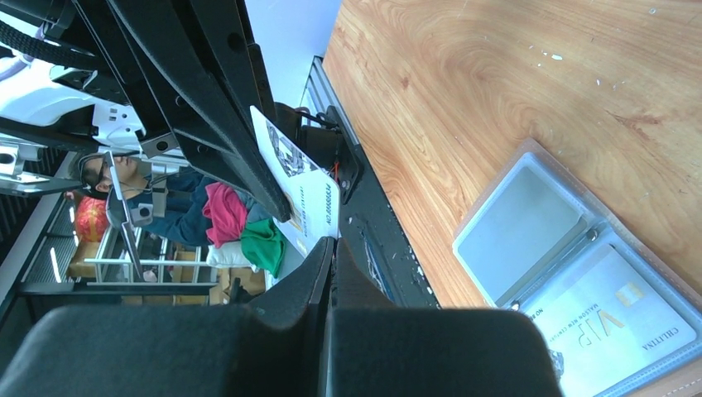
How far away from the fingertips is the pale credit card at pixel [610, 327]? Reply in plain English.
Something like 6.0 inches.
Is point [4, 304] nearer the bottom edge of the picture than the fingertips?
Yes.
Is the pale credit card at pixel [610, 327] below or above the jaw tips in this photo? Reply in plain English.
The pale credit card at pixel [610, 327] appears below the jaw tips in the photo.
